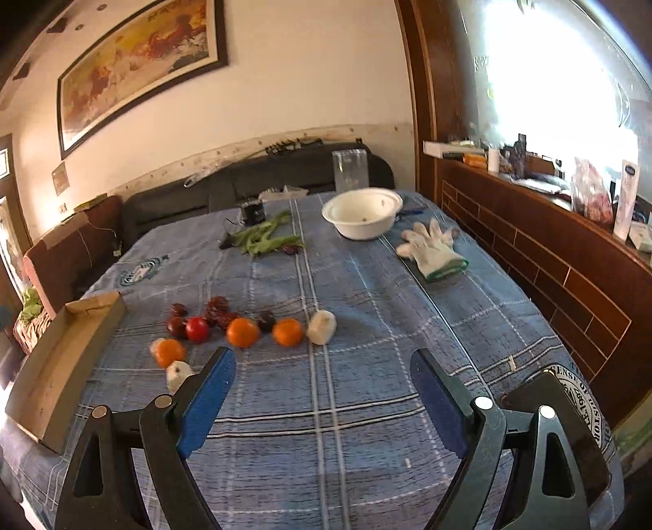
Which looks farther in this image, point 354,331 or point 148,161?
point 148,161

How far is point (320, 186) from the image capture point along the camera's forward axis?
134.0 cm

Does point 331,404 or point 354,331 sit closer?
point 331,404

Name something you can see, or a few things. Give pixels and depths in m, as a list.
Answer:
- fruits (241,328): 0.252 m
- desk (367,306): 0.295 m

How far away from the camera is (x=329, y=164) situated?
1.302 m

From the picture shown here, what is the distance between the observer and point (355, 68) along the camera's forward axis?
1.138m

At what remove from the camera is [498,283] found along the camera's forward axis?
0.285 meters

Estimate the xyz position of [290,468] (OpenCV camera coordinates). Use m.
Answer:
(-0.024, 0.139, 0.147)

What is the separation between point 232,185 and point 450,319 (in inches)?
54.18

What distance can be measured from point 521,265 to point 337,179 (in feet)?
1.723

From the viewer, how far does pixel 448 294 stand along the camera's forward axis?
0.292 meters

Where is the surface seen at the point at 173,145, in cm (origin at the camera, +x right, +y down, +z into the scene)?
(-104.3, -95.2, 133.8)

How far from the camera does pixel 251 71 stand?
112.3cm

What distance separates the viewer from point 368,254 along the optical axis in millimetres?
396

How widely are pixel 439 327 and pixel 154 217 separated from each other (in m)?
1.734

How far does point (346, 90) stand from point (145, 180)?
1569 millimetres

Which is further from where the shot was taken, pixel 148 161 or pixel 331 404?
pixel 148 161

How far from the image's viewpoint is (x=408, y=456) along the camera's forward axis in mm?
144
